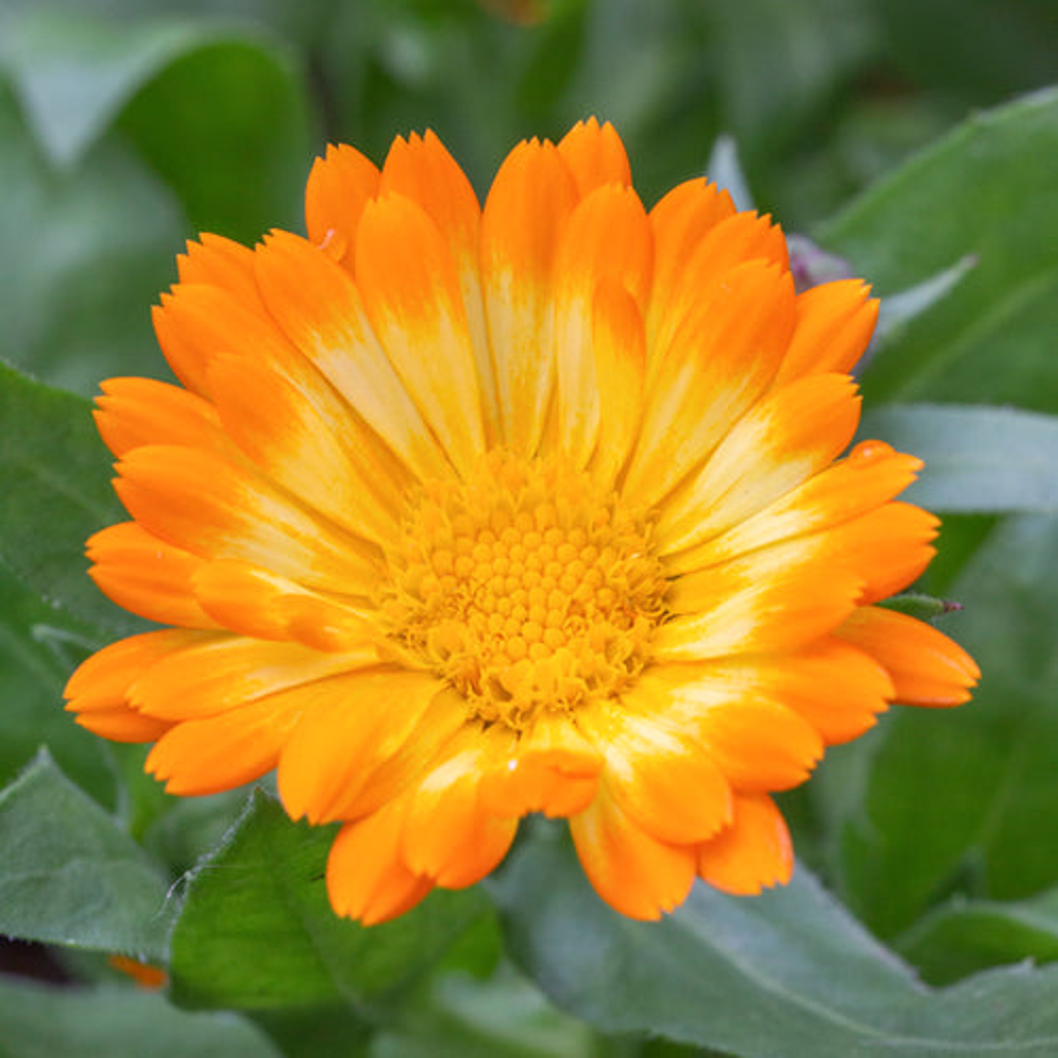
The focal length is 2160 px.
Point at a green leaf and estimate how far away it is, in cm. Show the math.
Position in the image: (295, 925)
Endpoints: (183, 913), (451, 942)
Size in pixels = √((451 − 183)² + (942 − 913)²) = 270 px
True size ≈ 1.7 cm
Depth = focal length × true size ÷ size in pixels = 2160 × 1.7 ÷ 270 = 13.6 cm
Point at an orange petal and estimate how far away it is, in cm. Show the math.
Position in the image: (523, 284)
Endpoints: (517, 451), (530, 142)
Size in pixels = √((530 − 517)² + (451 − 142)²) = 309 px
True size ≈ 2.0 cm
Depth = focal length × true size ÷ size in pixels = 2160 × 2.0 ÷ 309 = 14.0 cm
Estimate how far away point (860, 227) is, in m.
0.180
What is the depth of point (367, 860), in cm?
11.8
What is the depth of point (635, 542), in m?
0.145
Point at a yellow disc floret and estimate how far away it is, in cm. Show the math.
Position in the image: (525, 589)
Endpoints: (400, 540), (650, 637)
Size in pixels = √((650 − 400)² + (637 − 540)²) = 268 px
True size ≈ 1.8 cm
Depth = focal length × true size ÷ size in pixels = 2160 × 1.8 ÷ 268 = 14.5 cm
